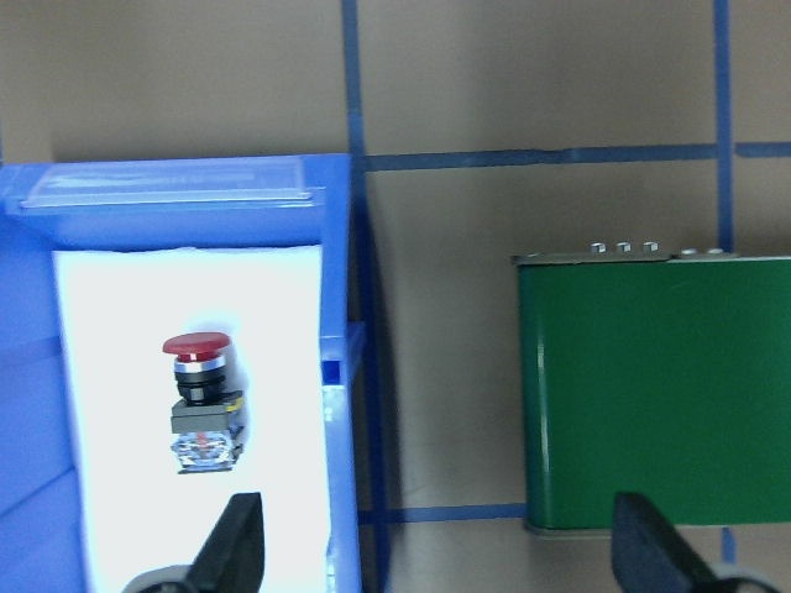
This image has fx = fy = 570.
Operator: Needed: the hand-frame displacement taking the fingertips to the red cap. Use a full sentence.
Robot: The three-part move needed to put the fingertips on the red cap is 12.5cm to the left, 1.2cm up and 16.2cm forward.
